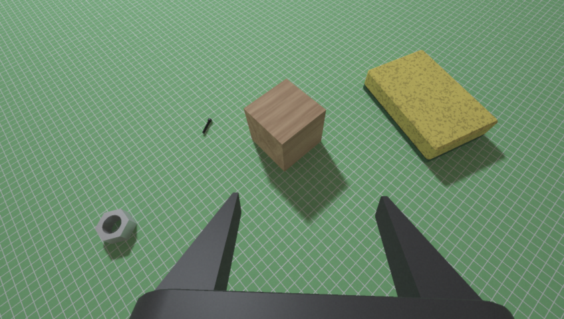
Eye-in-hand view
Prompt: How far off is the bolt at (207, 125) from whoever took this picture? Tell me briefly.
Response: Roughly 29.1 cm from the viewpoint.

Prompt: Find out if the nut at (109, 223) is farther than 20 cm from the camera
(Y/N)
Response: Y

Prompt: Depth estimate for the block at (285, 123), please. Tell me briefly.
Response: The camera is 22.8 cm from the block at (285, 123).

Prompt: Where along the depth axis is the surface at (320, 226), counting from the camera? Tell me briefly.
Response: Estimated at 23.7 cm.

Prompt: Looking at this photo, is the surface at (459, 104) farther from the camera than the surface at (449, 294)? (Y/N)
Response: Y

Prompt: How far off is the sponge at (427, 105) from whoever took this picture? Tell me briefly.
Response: 26.1 cm.

